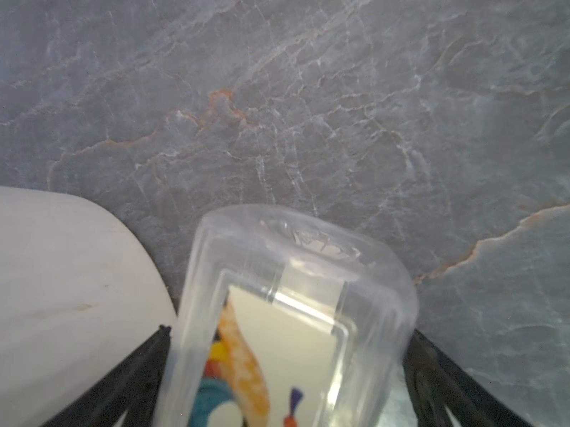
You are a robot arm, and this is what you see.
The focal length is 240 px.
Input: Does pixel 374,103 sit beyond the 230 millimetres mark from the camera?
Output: no
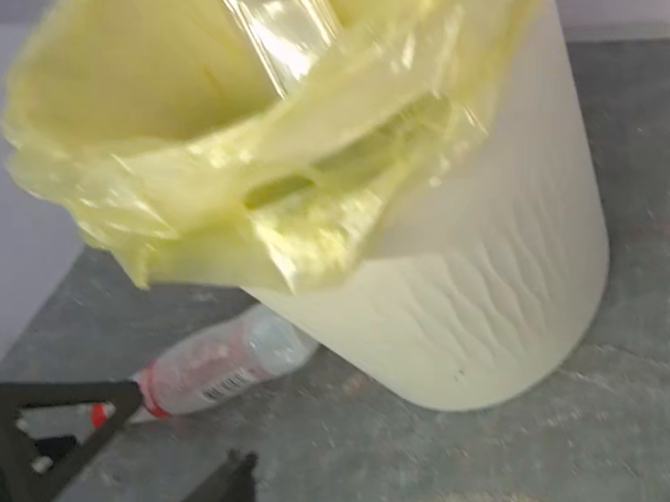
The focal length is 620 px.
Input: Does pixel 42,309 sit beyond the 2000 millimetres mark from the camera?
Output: no
